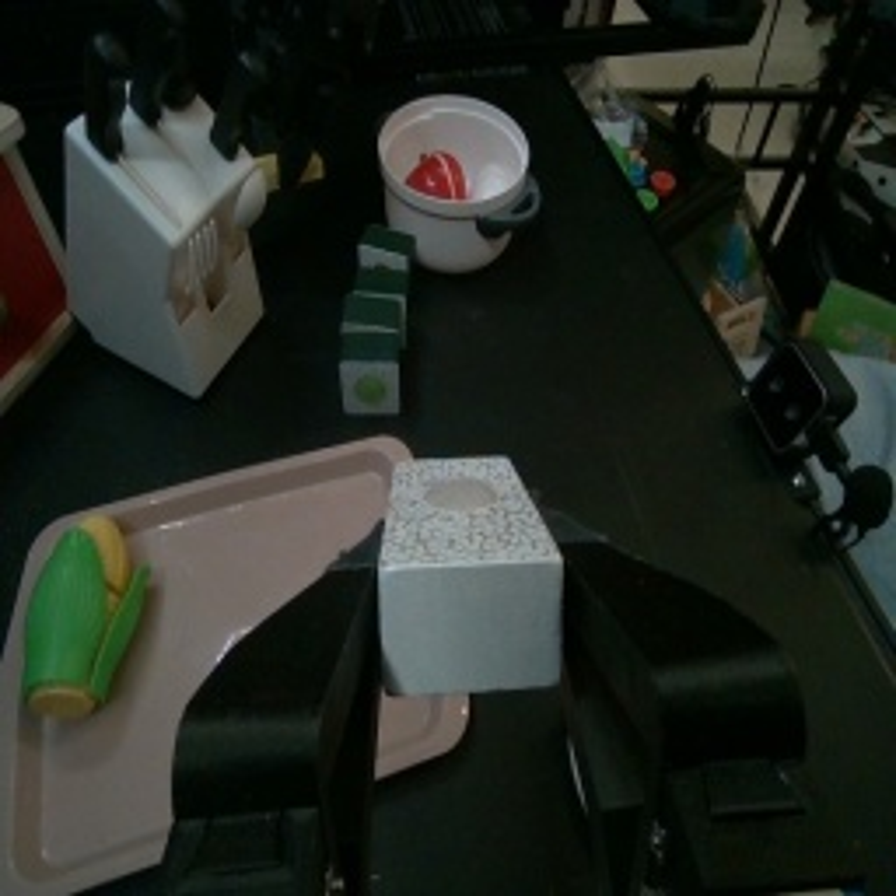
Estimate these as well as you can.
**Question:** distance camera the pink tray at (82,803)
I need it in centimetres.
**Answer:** 28.0 cm

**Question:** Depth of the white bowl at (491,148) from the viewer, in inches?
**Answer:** 19.9 in

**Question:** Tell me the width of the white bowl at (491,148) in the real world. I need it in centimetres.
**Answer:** 12.2 cm

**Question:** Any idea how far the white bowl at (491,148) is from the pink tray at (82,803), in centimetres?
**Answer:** 47.3 cm

